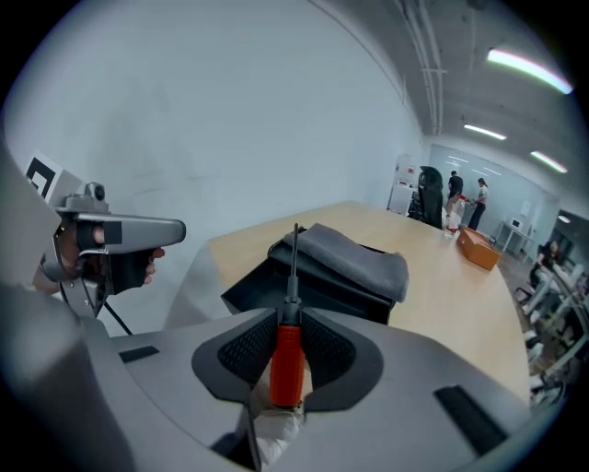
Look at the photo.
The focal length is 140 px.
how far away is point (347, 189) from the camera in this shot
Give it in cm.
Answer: ~96.4 cm.
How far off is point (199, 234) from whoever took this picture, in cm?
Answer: ~46.1 cm.
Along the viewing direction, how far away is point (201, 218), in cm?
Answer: ~44.5 cm.
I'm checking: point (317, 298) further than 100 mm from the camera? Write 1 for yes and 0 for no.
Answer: 1
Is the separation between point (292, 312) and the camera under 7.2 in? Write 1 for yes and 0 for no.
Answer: 1
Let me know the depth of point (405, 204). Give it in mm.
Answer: ~1617 mm.
